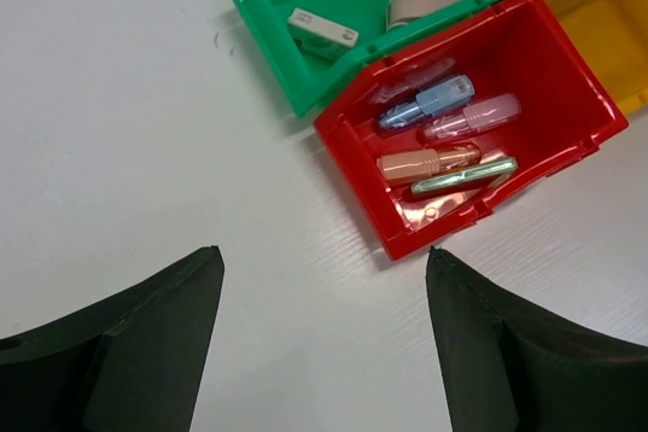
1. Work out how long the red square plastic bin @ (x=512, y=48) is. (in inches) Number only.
7.2
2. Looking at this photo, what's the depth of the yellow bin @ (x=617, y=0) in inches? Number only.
17.2
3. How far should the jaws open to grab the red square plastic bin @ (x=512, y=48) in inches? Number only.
4.7
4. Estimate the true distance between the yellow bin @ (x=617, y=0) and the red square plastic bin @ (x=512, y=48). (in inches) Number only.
6.3
